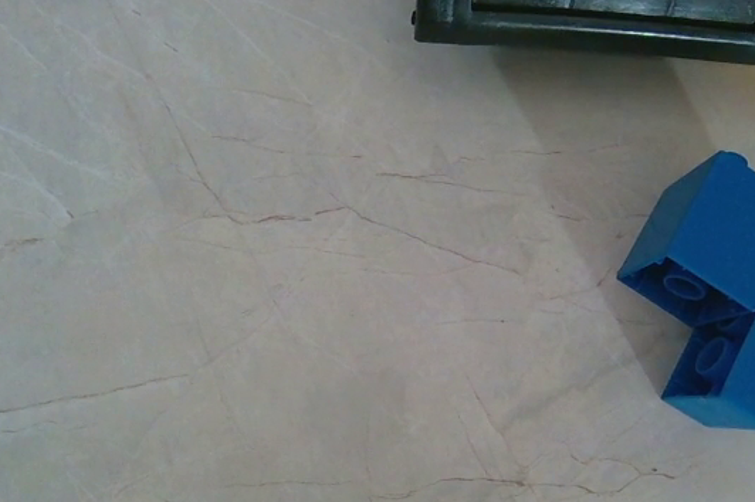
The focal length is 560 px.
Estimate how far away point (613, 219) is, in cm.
19.0
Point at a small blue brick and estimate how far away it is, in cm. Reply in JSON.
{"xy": [711, 246], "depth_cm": 15.9}
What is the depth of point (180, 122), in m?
0.17
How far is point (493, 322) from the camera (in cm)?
18.0
